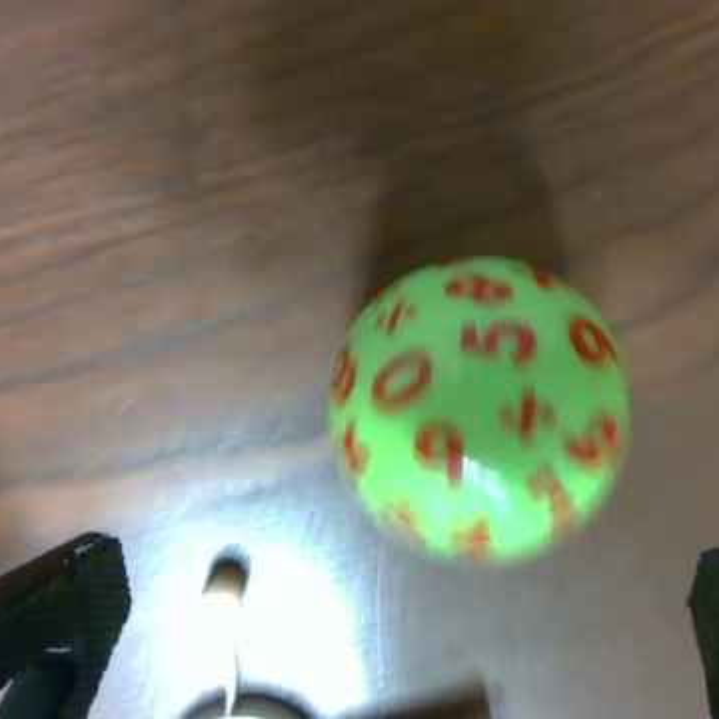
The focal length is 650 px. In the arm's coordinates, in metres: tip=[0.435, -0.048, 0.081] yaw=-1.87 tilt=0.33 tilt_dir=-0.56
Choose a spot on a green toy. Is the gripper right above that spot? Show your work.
Green toy: pixel (478, 388)
Where the gripper would land: (387, 513)
Offset right in the image ~ 0.016 m
Offset up in the image ~ 0.027 m
Image right, in the arm's axes = (cos(yaw), sin(yaw)) = (cos(-1.87), sin(-1.87)) = (-0.295, -0.956)
Image up, in the arm's axes = (-sin(yaw), cos(yaw)) = (0.956, -0.295)
Move = offset right * image right + offset up * image up = 0.016 * (-0.295, -0.956) + 0.027 * (0.956, -0.295) = (0.021, -0.023) m
Target = tip + move = (0.435, -0.048) + (0.021, -0.023) = (0.456, -0.071) m
Length of the move = sqrt(0.021**2 + (-0.023)**2) = 0.031 m
Lined up (within 0.02 m)? 0.031 >= 0.02, so no
